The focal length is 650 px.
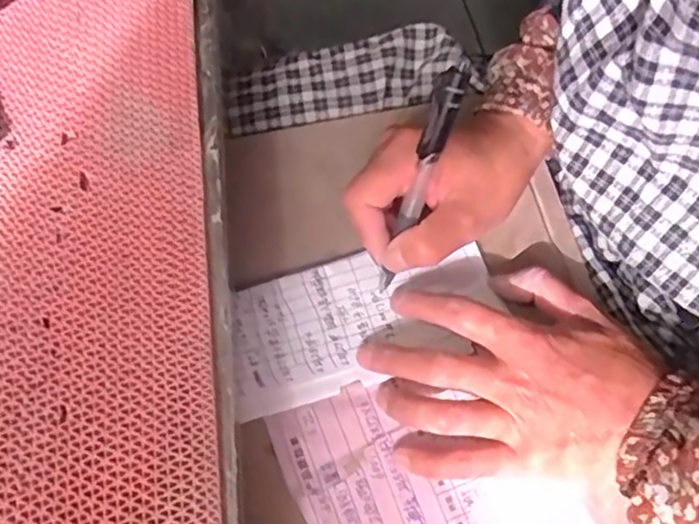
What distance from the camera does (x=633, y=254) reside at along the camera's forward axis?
0.320 m

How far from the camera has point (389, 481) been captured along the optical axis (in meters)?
0.358

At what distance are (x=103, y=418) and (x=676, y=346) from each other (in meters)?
0.312

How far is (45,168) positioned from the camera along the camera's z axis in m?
0.362

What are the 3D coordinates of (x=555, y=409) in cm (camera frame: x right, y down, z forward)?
(10.5, 7.5, 33.4)

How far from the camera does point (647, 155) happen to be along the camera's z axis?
12.15 inches

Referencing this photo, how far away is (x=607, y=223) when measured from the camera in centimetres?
33.1

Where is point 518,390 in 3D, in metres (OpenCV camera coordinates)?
(0.087, 0.066, 0.336)

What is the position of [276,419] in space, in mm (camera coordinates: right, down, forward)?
(-41, 89, 366)

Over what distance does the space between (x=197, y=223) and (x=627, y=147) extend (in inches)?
8.66

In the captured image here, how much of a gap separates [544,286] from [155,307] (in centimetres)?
21.6

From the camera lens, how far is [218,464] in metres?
0.300

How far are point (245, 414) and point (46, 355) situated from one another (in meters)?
0.108

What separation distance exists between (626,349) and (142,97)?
0.305 metres

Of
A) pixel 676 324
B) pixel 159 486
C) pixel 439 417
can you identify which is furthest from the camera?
pixel 676 324

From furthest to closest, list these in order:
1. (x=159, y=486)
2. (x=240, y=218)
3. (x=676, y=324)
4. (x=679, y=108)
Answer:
(x=240, y=218)
(x=676, y=324)
(x=159, y=486)
(x=679, y=108)

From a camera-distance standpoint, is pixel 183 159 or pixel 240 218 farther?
pixel 240 218

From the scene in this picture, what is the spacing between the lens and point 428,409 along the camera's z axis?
335 mm

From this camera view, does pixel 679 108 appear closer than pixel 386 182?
Yes

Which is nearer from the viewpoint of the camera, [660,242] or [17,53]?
[660,242]

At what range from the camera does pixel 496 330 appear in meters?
0.345

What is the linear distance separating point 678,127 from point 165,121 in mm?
264

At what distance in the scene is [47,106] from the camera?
37.7 cm
